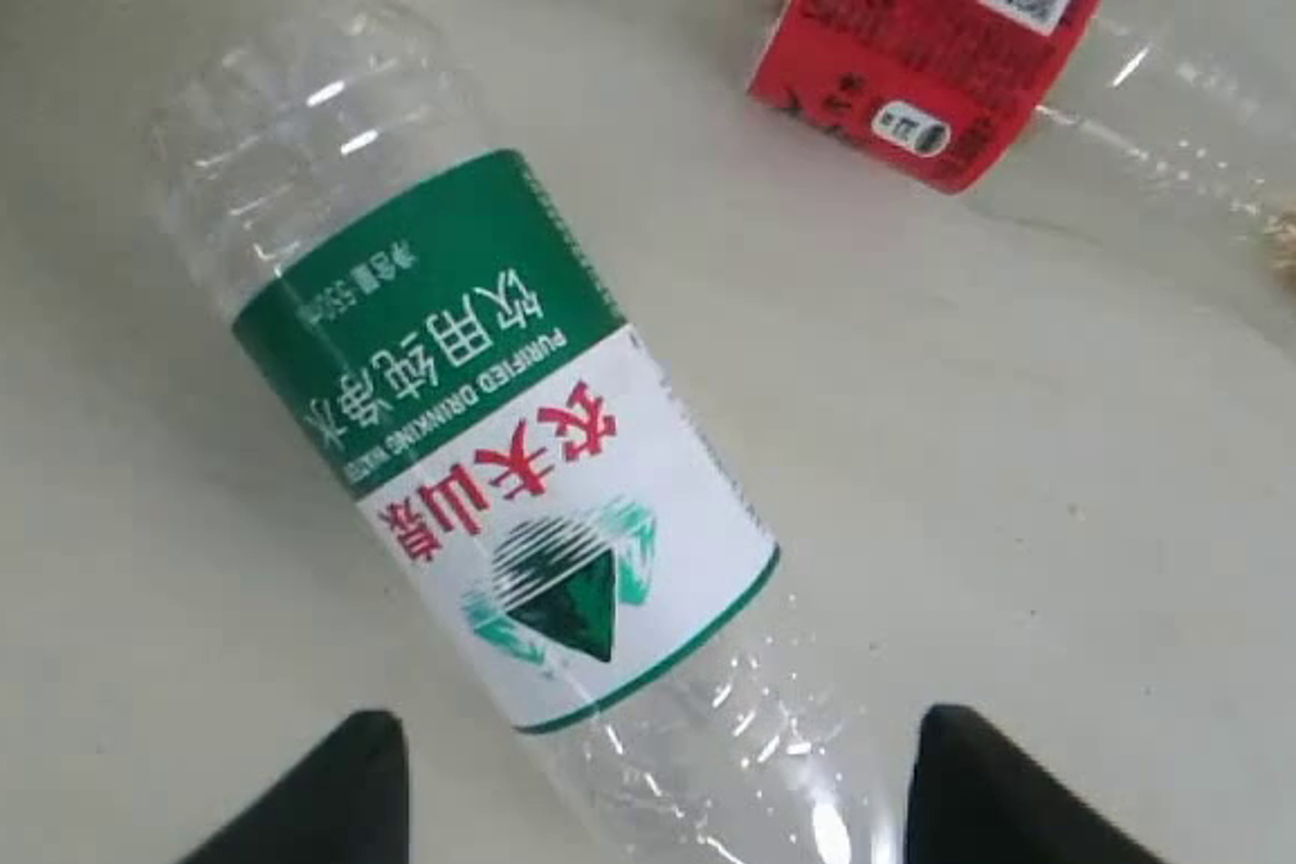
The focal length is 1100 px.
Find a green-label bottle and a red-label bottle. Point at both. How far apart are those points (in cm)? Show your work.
Green-label bottle: pixel (517, 497), depth: about 18.1 cm
Red-label bottle: pixel (919, 77), depth: about 18.2 cm
Gap across the image: about 9.5 cm
Depth gap = 18.2 - 18.1 = 0.1 cm
Straight-line distance = sqrt(gap across the image^2 + depth gap^2) = sqrt(9.5^2 + 0.1^2) = 9.5 cm
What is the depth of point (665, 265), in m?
0.237
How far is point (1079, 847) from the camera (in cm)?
8.8
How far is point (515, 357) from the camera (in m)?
0.180
